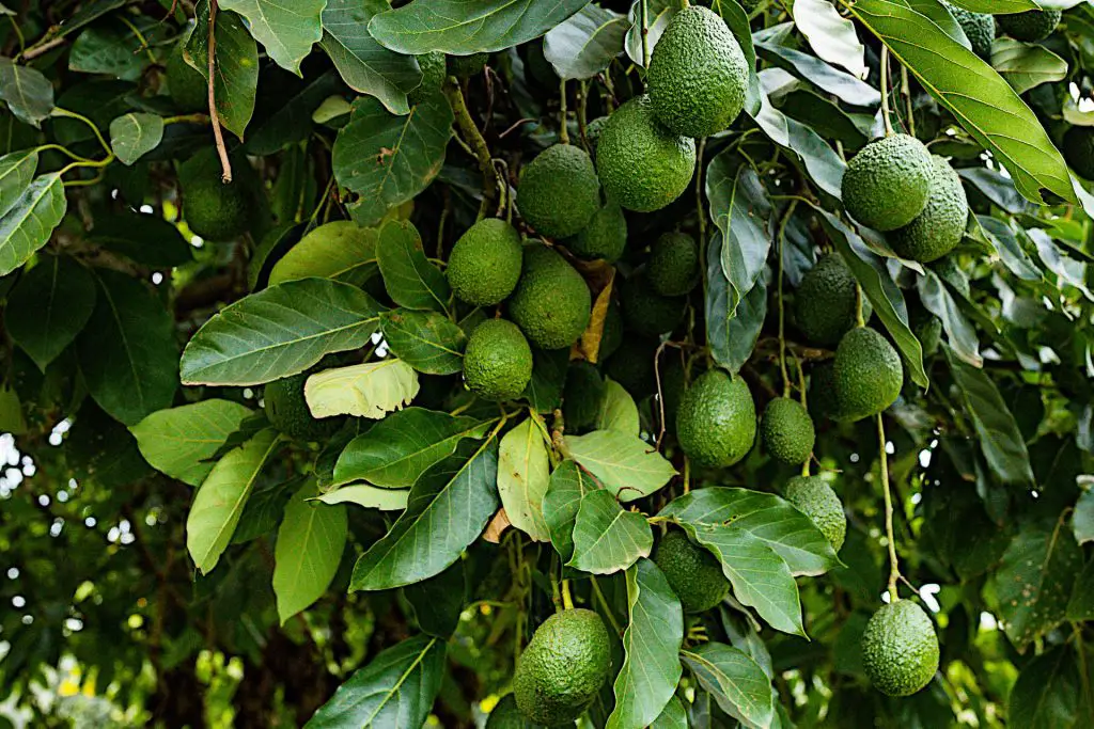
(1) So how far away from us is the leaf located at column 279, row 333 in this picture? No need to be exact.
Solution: 1173 mm.
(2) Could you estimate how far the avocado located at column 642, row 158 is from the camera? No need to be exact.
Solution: 1074 mm.
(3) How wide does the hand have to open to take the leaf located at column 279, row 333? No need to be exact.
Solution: 69 mm.
